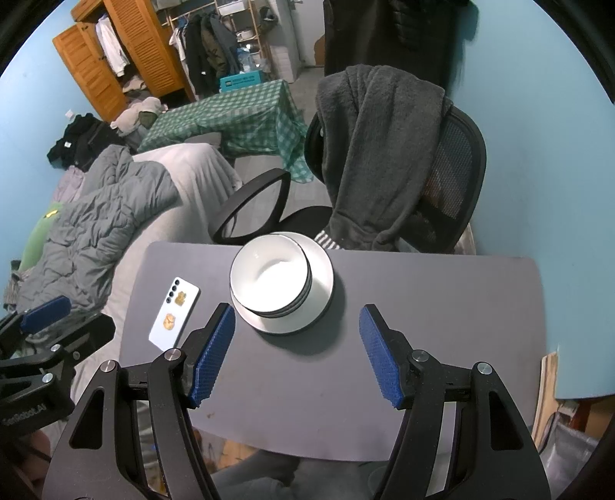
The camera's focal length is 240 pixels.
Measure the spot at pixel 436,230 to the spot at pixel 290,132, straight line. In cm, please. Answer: 114.1 centimetres.
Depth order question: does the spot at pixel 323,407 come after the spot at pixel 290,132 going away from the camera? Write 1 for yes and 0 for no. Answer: 0
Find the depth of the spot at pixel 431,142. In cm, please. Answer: 35.3 centimetres.
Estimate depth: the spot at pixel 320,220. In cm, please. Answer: 70.3 centimetres.
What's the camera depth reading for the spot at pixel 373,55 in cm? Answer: 61.0 centimetres.
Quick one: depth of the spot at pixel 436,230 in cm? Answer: 45.6 centimetres.
